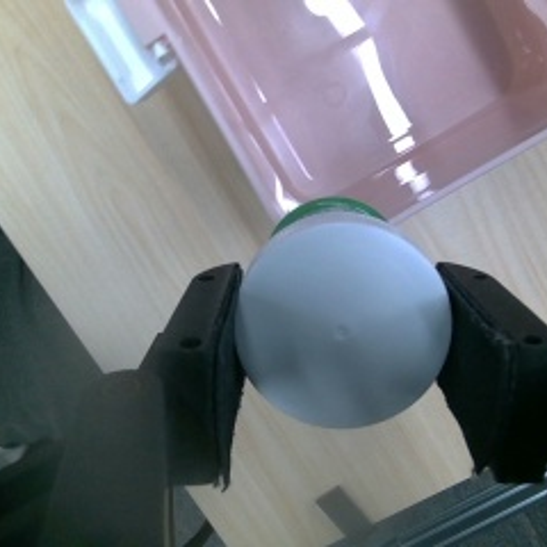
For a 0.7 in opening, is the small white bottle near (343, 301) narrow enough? nope
